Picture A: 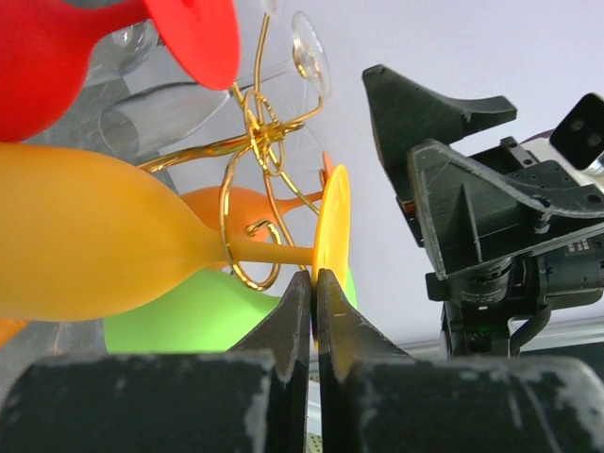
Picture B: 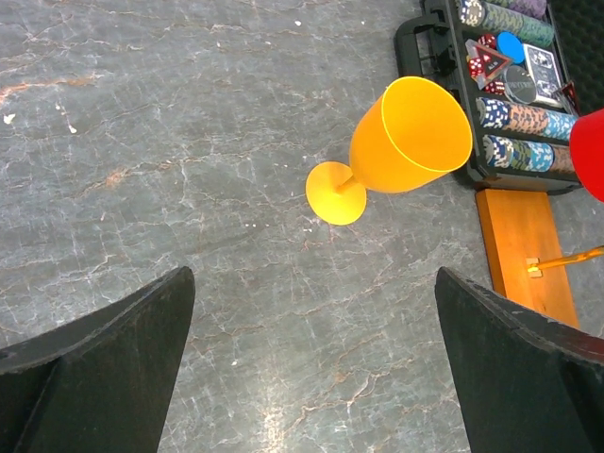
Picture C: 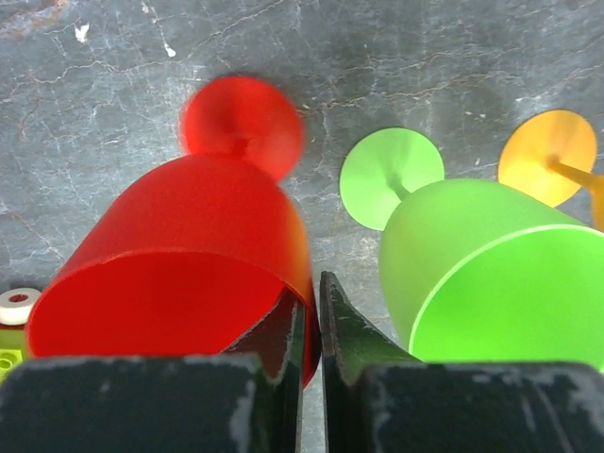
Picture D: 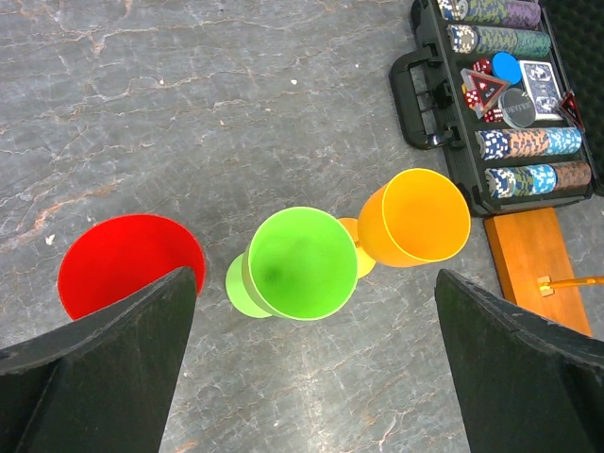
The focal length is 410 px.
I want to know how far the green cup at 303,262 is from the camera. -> Estimated at 0.373 m.
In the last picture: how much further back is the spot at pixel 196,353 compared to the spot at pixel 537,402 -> Estimated 0.337 m.
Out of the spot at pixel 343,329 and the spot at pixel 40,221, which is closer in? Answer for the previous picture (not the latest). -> The spot at pixel 343,329.
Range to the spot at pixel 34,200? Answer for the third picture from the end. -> Estimated at 0.350 m.
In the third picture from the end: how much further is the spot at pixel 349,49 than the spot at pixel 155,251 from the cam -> by 0.146 m
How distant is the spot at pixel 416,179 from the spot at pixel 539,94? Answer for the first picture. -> Roughly 0.502 m.
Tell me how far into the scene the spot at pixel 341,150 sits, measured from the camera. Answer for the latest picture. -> It's 0.514 m away.
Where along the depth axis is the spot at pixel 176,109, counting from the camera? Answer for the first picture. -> 0.386 m or so.
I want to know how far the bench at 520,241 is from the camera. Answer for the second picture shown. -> About 0.516 m from the camera.
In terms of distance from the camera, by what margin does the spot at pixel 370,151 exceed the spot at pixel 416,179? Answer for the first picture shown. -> The spot at pixel 370,151 is farther by 0.467 m.
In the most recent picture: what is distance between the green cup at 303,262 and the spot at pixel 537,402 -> Straight line: 0.300 m.
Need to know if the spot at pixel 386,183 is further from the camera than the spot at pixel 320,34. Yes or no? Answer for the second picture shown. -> No.
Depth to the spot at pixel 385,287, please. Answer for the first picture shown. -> Looks like 0.766 m.
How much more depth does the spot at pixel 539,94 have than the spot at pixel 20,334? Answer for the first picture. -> 0.152 m farther.
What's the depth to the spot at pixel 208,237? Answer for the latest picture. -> Roughly 0.443 m.
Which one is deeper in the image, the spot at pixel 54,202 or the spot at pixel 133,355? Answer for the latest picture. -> I'd go with the spot at pixel 54,202.
